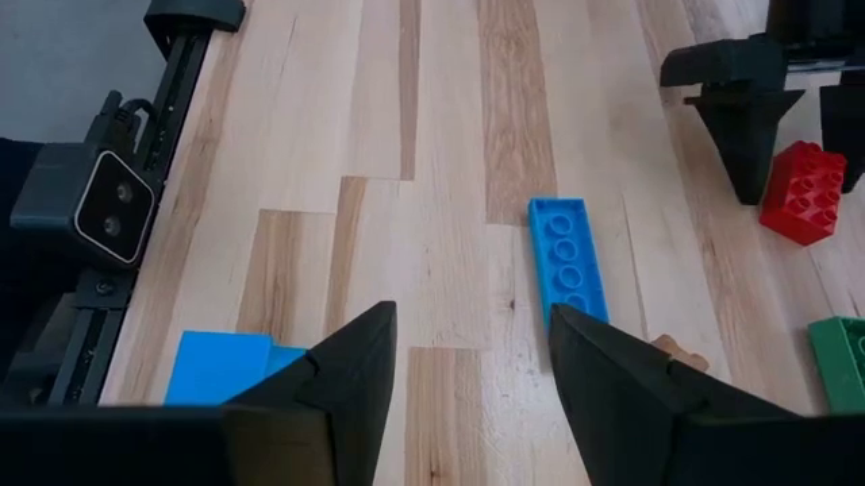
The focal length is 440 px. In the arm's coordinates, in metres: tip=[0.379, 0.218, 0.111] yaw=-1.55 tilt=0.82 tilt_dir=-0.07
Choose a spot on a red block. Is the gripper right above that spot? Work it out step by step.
Red block: at (806, 180)
Where the gripper would land: (431, 388)
Offset right in the picture ≈ 0.238 m
Offset up in the picture ≈ 0.127 m
Picture right, in the arm's axes = (cos(yaw), sin(yaw)) = (cos(-1.55), sin(-1.55)) = (0.021, -1.000)
Picture up, in the arm's axes = (-sin(yaw), cos(yaw)) = (1.000, 0.021)
Move = offset right × picture right + offset up × picture up = 0.238 × (0.021, -1.000) + 0.127 × (1.000, 0.021) = (0.132, -0.235) m
Target = tip + move = (0.379, 0.218) + (0.132, -0.235) = (0.511, -0.017) m
Length of the move = √(0.132² + (-0.235)²) = 0.270 m
Lined up (within 0.02 m)? 0.270 ≥ 0.02, so no
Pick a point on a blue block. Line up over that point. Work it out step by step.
Blue block: at (565, 261)
Where the gripper would land: (431, 388)
Offset right in the picture ≈ 0.073 m
Offset up in the picture ≈ 0.067 m
Picture right, in the arm's axes = (cos(yaw), sin(yaw)) = (cos(-1.55), sin(-1.55)) = (0.021, -1.000)
Picture up, in the arm's axes = (-sin(yaw), cos(yaw)) = (1.000, 0.021)
Move = offset right × picture right + offset up × picture up = 0.073 × (0.021, -1.000) + 0.067 × (1.000, 0.021) = (0.069, -0.072) m
Target = tip + move = (0.379, 0.218) + (0.069, -0.072) = (0.448, 0.146) m
Length of the move = √(0.069² + (-0.072)²) = 0.100 m
Lined up before moving (within 0.02 m)? 0.100 ≥ 0.02, so no
